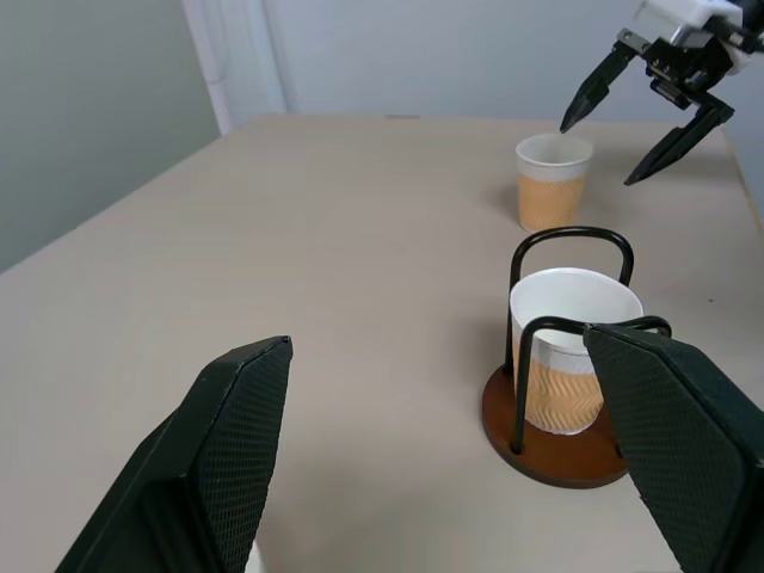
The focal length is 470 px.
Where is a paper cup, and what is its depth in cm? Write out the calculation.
Position in the image: (544, 188)
Edge pixels: (519, 183), (584, 180)
Span in the image = sqrt((584 - 519)^2 + (183 - 180)^2) = 65 px
True span ≈ 5.7 cm
Distance from the camera = focal length * true span / span in the image = 470 * 5.7 / 65 = 41.2 cm
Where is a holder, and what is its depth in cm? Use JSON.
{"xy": [540, 460], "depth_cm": 27.3}
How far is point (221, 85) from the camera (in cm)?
91.4
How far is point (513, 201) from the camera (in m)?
0.496
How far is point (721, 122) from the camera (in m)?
0.336
